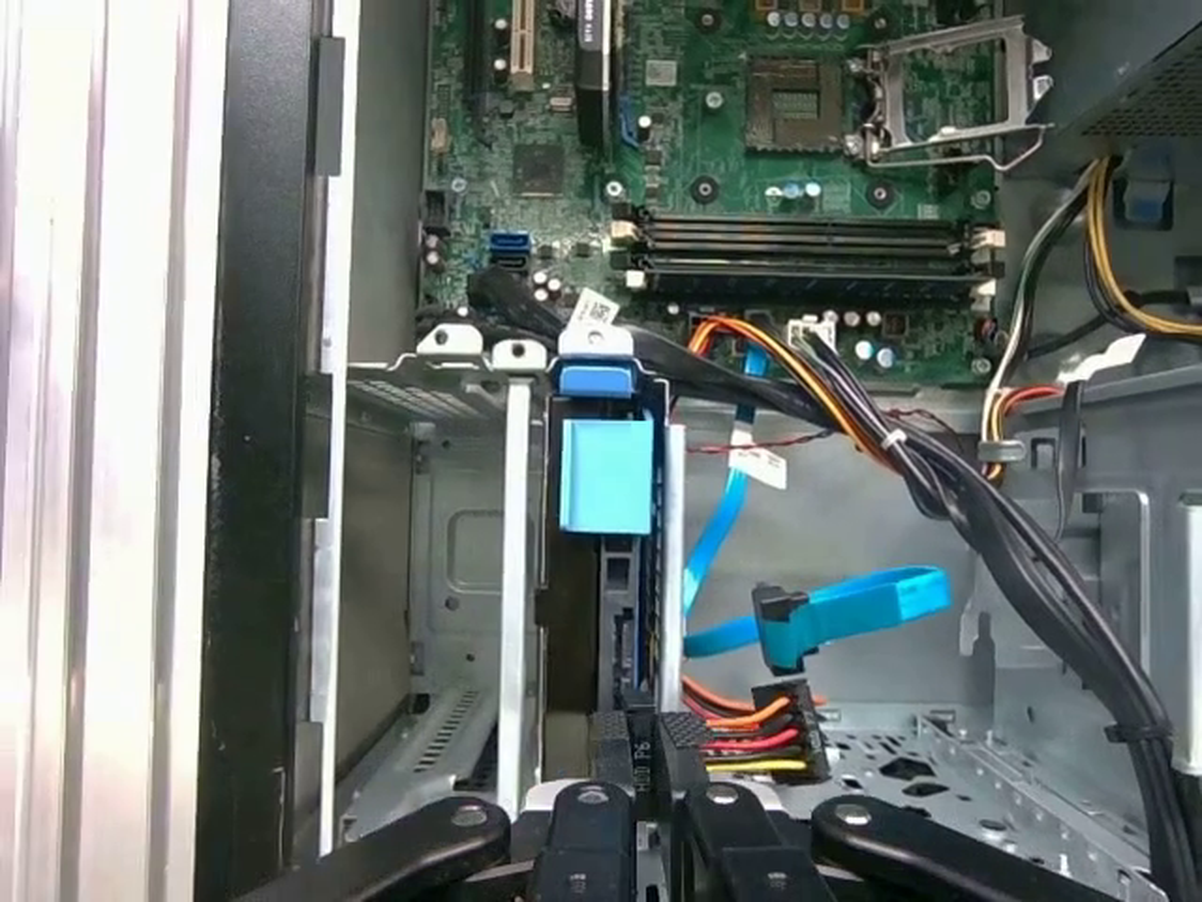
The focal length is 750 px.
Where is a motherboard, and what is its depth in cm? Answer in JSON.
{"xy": [648, 155], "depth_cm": 31.5}
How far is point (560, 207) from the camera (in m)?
0.32
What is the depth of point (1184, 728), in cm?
16.7
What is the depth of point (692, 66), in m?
0.32
